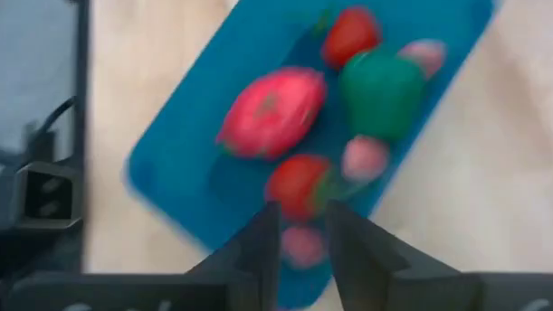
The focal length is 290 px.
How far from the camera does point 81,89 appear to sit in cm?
28.5

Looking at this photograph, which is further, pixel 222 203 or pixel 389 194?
pixel 222 203

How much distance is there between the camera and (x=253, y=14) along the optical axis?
0.188 meters

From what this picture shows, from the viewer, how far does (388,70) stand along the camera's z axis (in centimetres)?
16.5

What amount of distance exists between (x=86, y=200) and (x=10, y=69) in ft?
0.636

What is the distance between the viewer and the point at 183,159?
197 millimetres

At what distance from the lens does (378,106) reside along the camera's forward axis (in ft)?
0.548

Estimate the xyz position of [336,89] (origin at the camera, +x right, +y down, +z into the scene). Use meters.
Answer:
(0.042, -0.046, 0.204)

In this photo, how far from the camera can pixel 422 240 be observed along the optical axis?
17.8cm

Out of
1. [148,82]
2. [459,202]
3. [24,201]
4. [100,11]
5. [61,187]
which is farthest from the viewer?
[100,11]

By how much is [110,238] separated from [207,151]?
11.0cm

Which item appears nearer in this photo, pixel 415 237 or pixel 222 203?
pixel 415 237

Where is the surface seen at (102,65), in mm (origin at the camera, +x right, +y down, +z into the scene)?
(-169, -88, 287)

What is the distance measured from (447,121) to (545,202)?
0.071m

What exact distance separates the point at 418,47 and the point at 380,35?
0.096ft

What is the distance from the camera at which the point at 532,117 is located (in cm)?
18.0

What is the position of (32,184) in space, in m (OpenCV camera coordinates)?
(-0.174, 0.021, 0.209)

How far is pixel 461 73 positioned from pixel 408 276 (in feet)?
0.632

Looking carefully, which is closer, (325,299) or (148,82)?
(325,299)

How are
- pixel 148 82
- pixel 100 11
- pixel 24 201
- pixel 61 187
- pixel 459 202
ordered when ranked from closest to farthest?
pixel 459 202 < pixel 24 201 < pixel 61 187 < pixel 148 82 < pixel 100 11

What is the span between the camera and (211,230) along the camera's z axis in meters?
0.201

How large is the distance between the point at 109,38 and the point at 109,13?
3.2 centimetres

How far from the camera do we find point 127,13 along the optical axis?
297 millimetres
